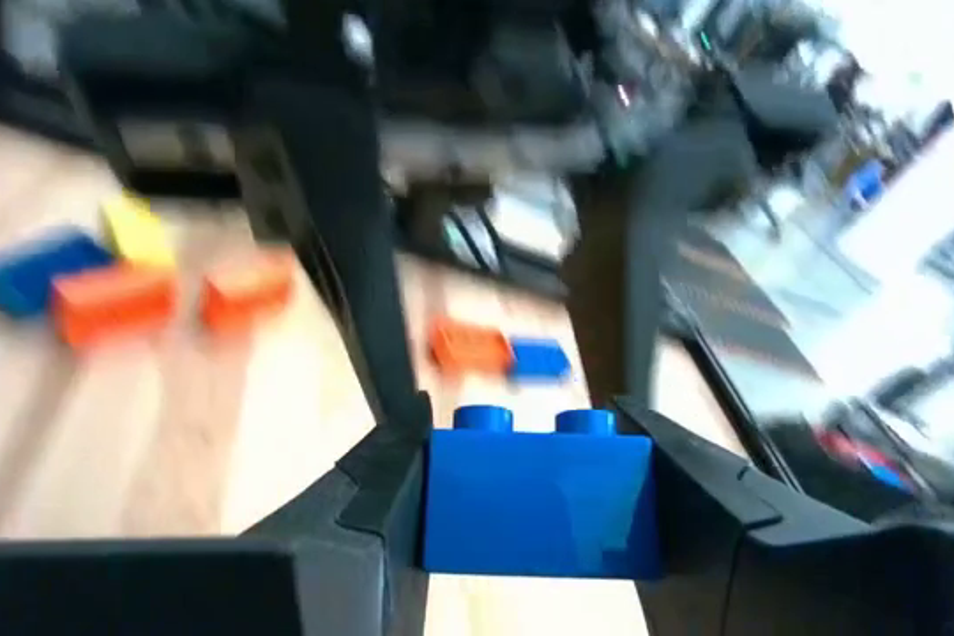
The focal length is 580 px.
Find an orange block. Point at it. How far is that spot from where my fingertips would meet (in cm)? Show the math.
Where the fingertips would meet: at (525, 419), depth ≈ 10.9 cm
Orange block: at (117, 299), depth ≈ 33.9 cm
Forward = object depth - fingertip depth = 33.9 - 10.9 = 23.0 cm
Right of the fingertips ≈ -22.0 cm
Down from the fingertips ≈ -3.2 cm
Distance = √(forward² + right² + down²) = √(23.0² + (-22.0)² + (-3.2)²) = 32.0 cm
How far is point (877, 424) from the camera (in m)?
2.75
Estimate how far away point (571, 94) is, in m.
0.14
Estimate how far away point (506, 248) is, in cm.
63.9
